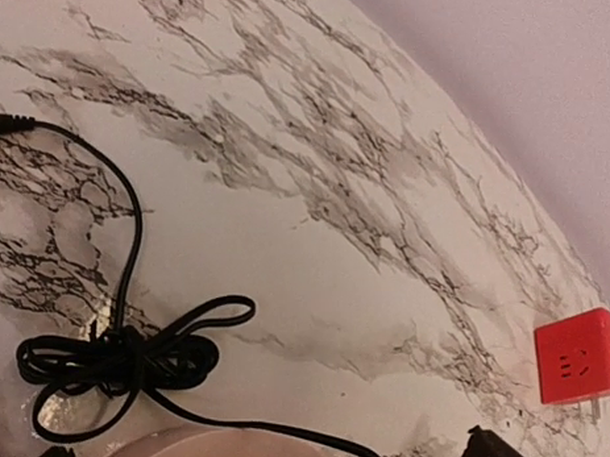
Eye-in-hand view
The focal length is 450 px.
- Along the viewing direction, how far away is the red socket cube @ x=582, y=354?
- ~10.7 in
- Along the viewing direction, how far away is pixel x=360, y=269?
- ~8.8 in
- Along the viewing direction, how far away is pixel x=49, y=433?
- ~4.5 in
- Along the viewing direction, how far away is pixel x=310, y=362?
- ~7.2 in
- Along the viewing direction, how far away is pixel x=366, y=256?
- ~9.0 in
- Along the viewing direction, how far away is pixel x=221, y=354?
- ~6.3 in
